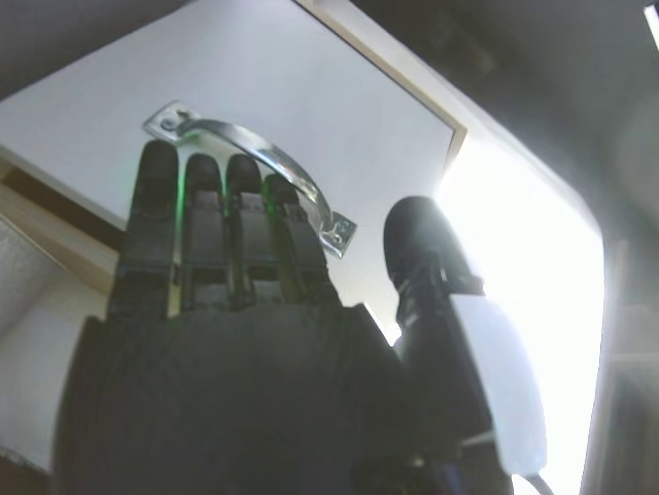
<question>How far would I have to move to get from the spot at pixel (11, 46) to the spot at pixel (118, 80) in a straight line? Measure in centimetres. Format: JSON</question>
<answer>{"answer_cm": 4.8}</answer>
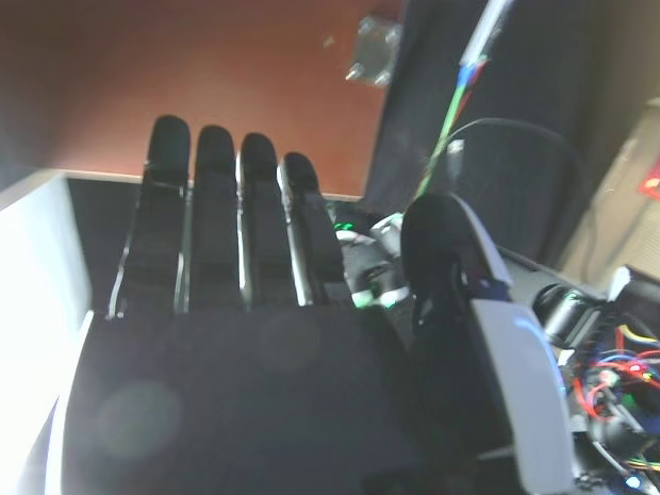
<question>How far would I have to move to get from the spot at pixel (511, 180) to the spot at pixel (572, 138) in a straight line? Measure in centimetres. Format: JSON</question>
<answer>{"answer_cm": 20.8}</answer>
